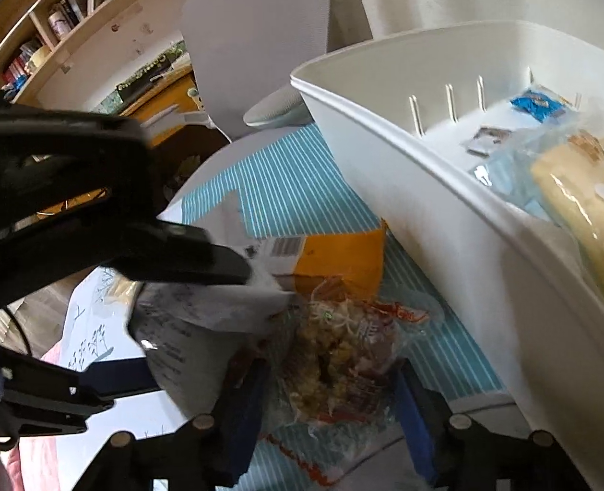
Depth comparison of the surface at [125, 95] and the surface at [287, 309]: the farther is the surface at [125, 95].
From the lens, the surface at [375, 177] is about 13.6 cm away.
The segment joining the surface at [315, 168] and the surface at [287, 309] has a length of 15.2 cm.
The distance between the lens and the surface at [122, 280] is 21.1 cm.
